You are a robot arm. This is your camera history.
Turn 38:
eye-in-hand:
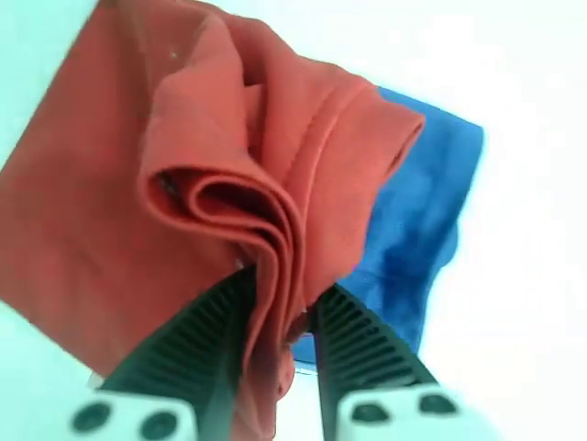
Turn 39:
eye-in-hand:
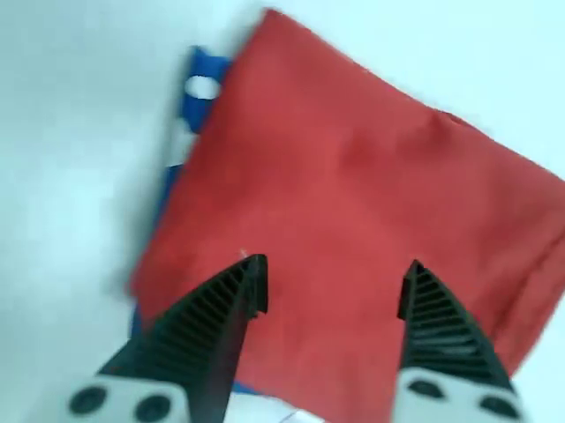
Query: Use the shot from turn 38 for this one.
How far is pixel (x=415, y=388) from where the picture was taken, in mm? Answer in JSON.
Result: {"estimate_mm": 80}
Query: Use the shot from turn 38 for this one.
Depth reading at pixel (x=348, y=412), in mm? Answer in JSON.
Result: {"estimate_mm": 73}
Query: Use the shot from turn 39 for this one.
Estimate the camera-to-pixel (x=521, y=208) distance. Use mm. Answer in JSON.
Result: {"estimate_mm": 211}
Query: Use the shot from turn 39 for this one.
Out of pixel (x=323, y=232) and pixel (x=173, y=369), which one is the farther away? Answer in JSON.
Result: {"estimate": "pixel (x=323, y=232)"}
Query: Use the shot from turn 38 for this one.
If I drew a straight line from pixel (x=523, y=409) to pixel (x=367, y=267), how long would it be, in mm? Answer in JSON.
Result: {"estimate_mm": 146}
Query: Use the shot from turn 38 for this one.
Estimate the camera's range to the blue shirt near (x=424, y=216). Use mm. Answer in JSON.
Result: {"estimate_mm": 216}
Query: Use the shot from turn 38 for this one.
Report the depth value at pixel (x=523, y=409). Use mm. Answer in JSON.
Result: {"estimate_mm": 257}
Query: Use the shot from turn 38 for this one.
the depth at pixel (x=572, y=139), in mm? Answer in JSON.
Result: {"estimate_mm": 231}
